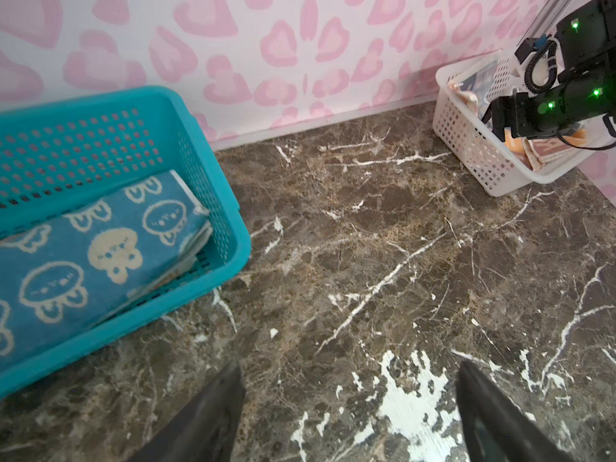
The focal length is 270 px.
1. fingertips—the teal basket at (223, 200) distance? Measure in centimetres. Roughly is fine.
about 24 cm
